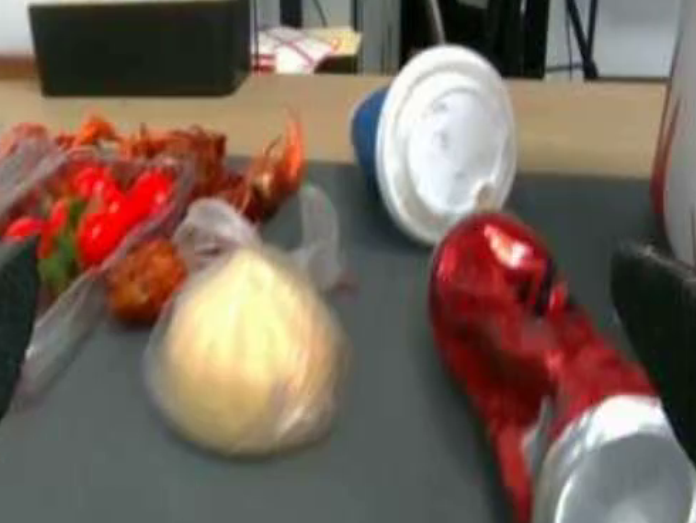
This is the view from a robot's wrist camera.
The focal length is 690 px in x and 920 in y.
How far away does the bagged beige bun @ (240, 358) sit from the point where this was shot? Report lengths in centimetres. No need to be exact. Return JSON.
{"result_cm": 30}
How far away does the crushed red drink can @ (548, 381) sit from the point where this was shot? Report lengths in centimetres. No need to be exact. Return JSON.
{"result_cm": 27}
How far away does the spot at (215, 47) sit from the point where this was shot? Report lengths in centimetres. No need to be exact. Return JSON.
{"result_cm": 73}
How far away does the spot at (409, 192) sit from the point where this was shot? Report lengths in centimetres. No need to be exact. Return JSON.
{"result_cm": 46}
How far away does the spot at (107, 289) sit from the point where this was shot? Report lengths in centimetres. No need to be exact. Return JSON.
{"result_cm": 38}
